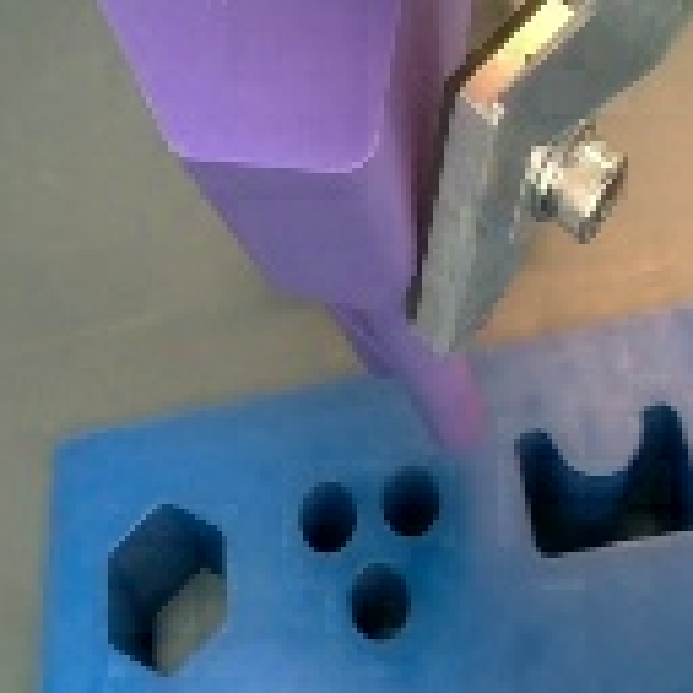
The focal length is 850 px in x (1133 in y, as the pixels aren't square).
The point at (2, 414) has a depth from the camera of 36.0 centimetres.
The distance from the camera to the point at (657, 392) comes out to 27.7 centimetres.
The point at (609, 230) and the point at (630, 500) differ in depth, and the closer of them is the point at (630, 500).
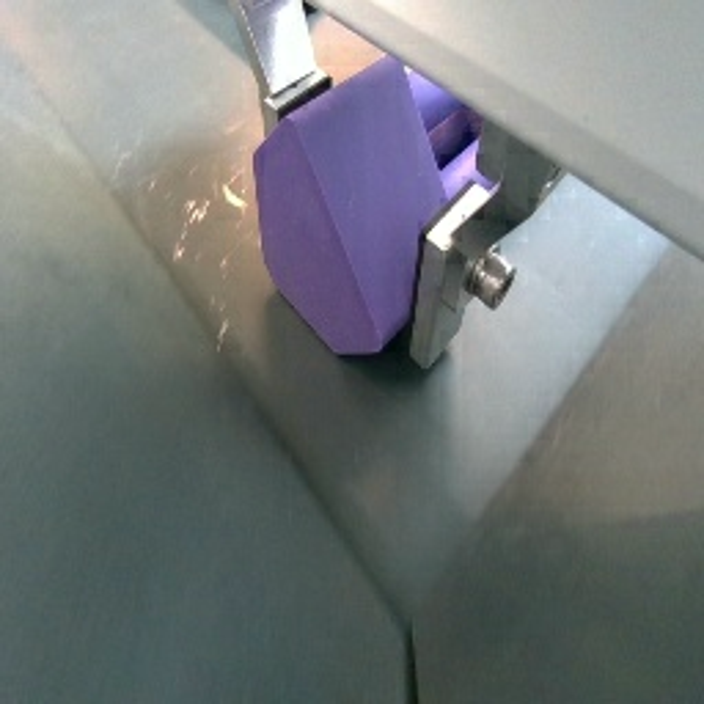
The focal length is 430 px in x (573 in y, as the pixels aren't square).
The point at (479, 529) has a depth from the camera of 11.7 centimetres.
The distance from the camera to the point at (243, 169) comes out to 18.4 centimetres.
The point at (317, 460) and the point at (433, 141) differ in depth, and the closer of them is the point at (317, 460).
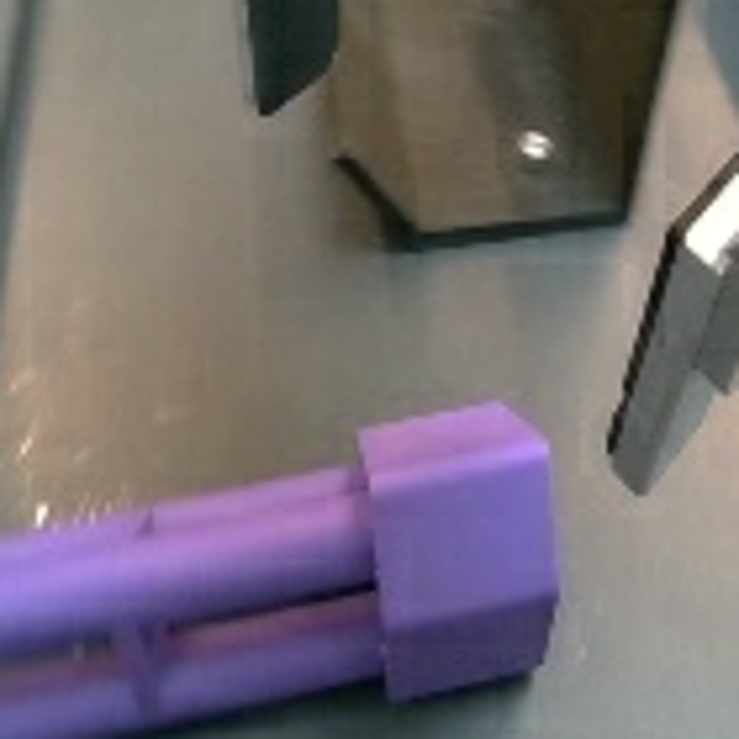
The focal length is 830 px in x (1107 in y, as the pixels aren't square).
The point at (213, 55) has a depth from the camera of 34.6 centimetres.
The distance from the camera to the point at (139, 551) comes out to 18.7 centimetres.
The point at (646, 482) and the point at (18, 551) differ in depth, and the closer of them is the point at (646, 482).
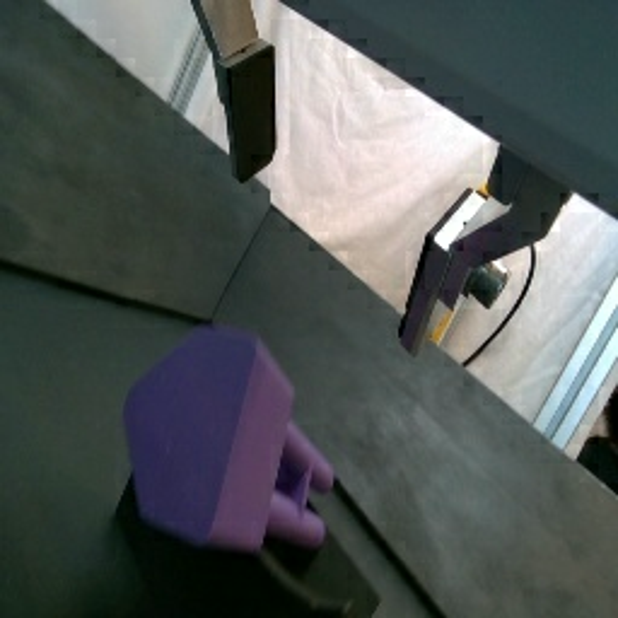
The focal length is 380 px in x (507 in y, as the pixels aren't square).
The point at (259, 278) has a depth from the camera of 54.8 centimetres.
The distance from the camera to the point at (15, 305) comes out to 29.2 centimetres.
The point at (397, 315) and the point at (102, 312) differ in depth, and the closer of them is the point at (102, 312).
